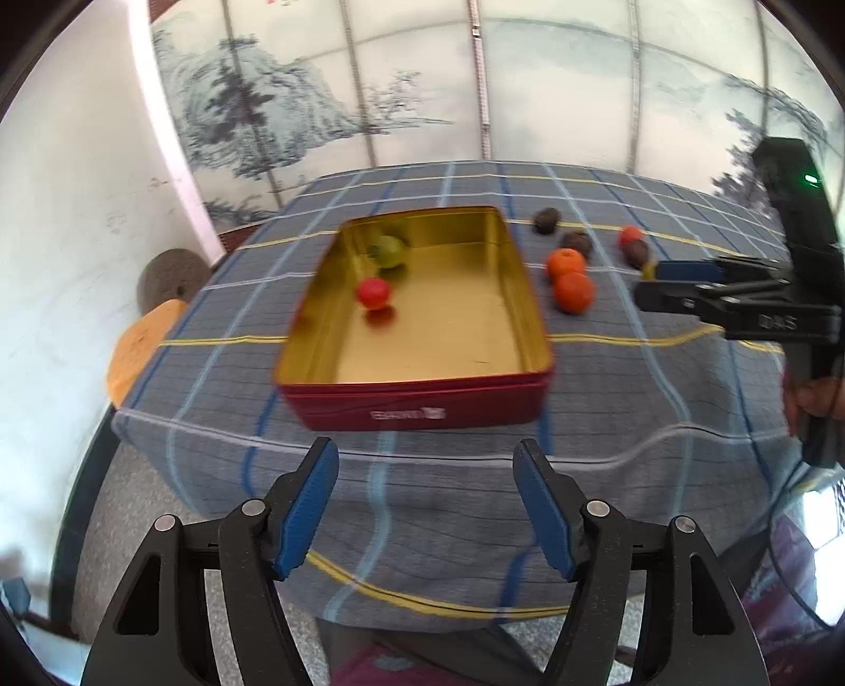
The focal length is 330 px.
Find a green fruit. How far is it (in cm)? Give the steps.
Position in the image: (388, 251)
Endpoints: (368, 250), (404, 254)
Apparent span = sqrt((404 - 368)^2 + (254 - 250)^2) = 36 px
Physical span: about 3.8 cm
Distance from the camera = focal length * physical span / apparent span = 330 * 3.8 / 36 = 34.8 cm
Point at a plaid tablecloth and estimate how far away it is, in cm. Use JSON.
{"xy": [660, 401], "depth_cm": 19.5}
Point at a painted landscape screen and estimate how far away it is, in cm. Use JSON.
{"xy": [422, 79], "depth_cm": 76.4}
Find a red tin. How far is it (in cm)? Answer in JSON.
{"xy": [417, 407], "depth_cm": 18.9}
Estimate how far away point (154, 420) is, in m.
0.240
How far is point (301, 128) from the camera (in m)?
1.009
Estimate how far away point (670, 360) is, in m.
0.218
